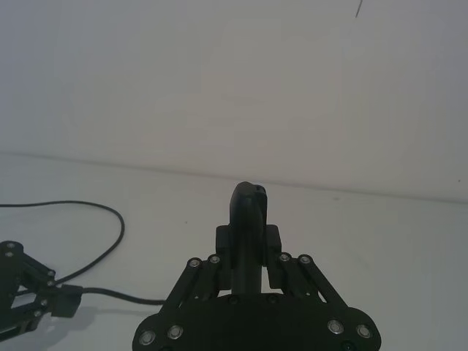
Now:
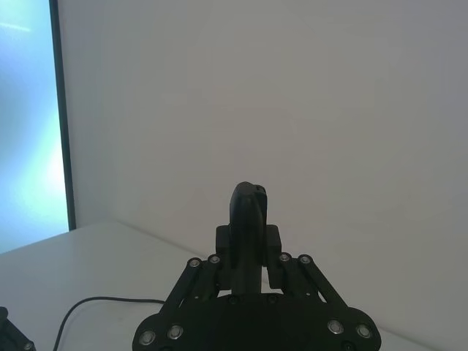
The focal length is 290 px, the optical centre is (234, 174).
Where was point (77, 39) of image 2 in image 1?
out of view
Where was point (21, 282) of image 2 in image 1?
out of view
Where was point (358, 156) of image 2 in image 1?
[229, 36]
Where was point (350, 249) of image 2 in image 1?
[233, 124]
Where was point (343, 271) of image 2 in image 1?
[230, 144]
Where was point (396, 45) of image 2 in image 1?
out of view
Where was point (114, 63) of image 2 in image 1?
out of view
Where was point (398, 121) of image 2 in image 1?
out of view
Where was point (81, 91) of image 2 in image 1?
out of view
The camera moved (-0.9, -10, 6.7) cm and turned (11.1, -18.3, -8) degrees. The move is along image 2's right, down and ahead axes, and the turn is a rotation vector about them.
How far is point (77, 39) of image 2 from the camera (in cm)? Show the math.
In image 1: out of view, so can't triangulate
Depth ~ 78.9 cm
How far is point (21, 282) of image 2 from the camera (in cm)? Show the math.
In image 1: out of view, so can't triangulate
Depth ~ 54.3 cm
